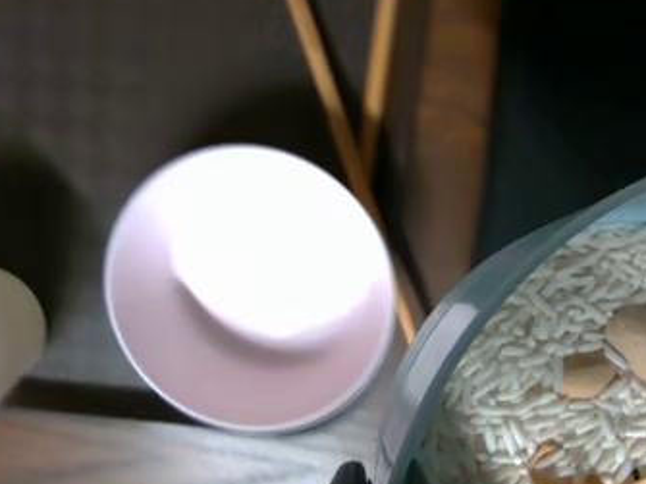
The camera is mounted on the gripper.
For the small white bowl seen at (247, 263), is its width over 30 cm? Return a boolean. false
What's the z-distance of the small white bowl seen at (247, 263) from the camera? 29.9 cm
